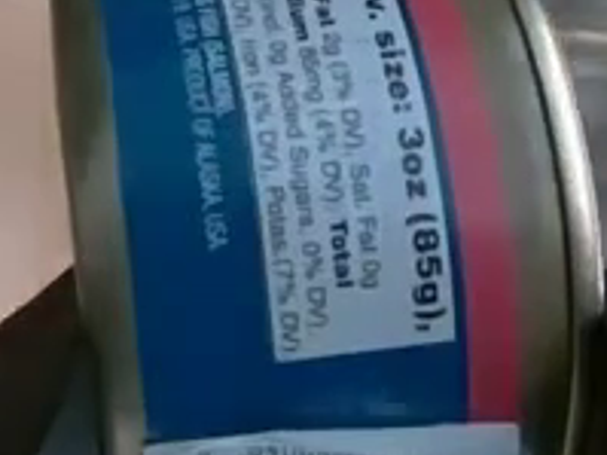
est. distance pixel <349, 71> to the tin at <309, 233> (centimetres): 1.4
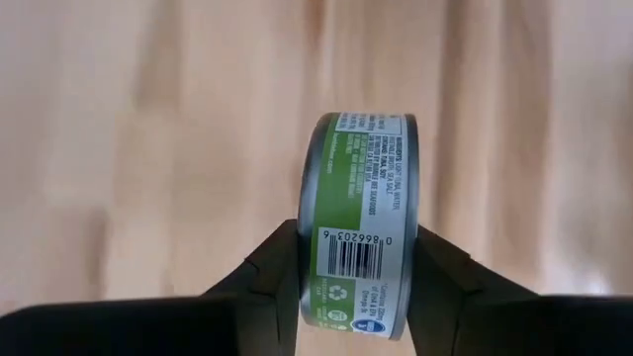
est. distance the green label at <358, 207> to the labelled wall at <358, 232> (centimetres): 0.7
